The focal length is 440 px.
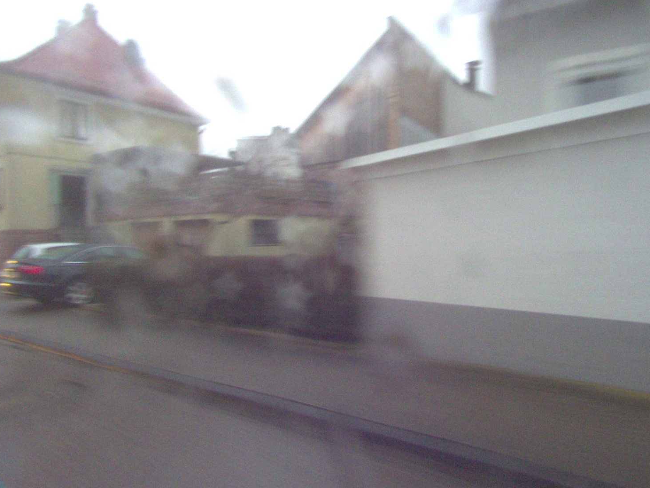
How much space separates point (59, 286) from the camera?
9622 mm

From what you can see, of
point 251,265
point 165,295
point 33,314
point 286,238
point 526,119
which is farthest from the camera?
point 286,238

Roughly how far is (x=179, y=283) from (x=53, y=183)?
13.3 meters

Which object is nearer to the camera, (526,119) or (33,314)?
(526,119)

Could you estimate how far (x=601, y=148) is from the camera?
382cm

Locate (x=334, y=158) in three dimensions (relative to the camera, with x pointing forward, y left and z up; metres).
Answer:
(22.59, -0.44, 4.22)

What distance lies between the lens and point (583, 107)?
3.85 metres

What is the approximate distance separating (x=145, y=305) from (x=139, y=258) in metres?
0.87

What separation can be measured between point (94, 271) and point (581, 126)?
28.8ft

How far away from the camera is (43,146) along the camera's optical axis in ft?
56.5

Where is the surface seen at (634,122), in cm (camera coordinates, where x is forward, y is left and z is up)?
(366, -254, 97)

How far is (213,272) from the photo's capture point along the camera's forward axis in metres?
6.97

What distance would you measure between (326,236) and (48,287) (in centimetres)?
910

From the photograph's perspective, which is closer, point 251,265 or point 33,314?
point 251,265

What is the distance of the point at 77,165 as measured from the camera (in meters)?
18.3

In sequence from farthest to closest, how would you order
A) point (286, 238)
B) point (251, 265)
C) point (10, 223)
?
point (10, 223) > point (286, 238) > point (251, 265)

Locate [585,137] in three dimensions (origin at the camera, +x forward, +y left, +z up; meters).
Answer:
(3.89, -2.28, 0.91)

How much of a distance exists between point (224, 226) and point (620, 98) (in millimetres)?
10340

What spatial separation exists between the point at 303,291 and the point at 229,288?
139 cm

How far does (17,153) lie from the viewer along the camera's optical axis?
16534 millimetres

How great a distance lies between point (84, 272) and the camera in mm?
10119

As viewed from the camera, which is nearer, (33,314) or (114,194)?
(33,314)

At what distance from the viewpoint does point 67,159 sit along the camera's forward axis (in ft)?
58.8
